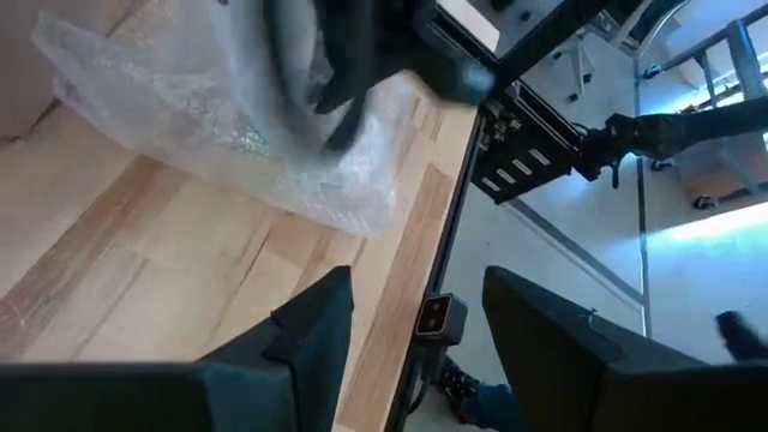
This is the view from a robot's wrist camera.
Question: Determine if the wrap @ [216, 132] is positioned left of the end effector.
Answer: yes

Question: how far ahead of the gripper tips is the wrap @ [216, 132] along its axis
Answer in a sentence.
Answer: The forward distance from the fingertips along the gripper's axis to the wrap @ [216, 132] is 293 millimetres.

